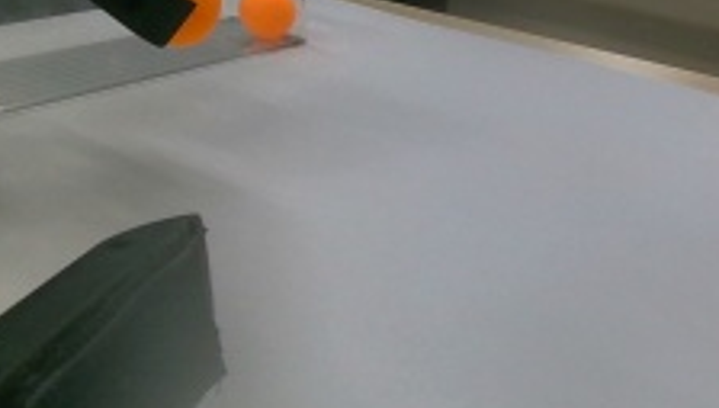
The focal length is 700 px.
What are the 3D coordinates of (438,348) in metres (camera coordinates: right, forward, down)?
(0.026, 0.224, 0.046)

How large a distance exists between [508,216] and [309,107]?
0.535 feet

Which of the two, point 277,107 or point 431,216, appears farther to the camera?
point 277,107

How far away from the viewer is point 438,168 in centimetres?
33.7

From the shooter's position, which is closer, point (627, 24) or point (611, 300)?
point (611, 300)

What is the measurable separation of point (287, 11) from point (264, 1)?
0.019 meters

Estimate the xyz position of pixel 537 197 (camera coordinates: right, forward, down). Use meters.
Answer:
(0.080, 0.306, -0.003)

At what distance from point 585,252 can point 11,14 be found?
1.037 feet

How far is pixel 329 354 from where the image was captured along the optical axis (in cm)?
22.7

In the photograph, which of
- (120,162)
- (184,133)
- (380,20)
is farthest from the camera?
(380,20)

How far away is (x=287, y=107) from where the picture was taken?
16.32 inches

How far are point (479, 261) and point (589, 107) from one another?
17.7 cm

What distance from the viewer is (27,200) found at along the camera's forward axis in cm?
33.0

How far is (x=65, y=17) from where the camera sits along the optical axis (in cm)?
41.0

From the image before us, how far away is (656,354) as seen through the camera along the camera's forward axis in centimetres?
21.2

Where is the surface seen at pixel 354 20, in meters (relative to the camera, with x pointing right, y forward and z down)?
(-0.002, 0.568, -0.147)

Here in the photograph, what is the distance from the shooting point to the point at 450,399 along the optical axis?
20.4 cm

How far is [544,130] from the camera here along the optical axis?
1.219ft

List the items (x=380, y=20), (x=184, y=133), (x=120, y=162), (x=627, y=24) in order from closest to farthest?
(x=120, y=162) → (x=184, y=133) → (x=380, y=20) → (x=627, y=24)

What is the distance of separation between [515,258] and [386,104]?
17.3cm

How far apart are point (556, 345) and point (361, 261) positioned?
3.30 inches

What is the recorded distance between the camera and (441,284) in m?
0.255
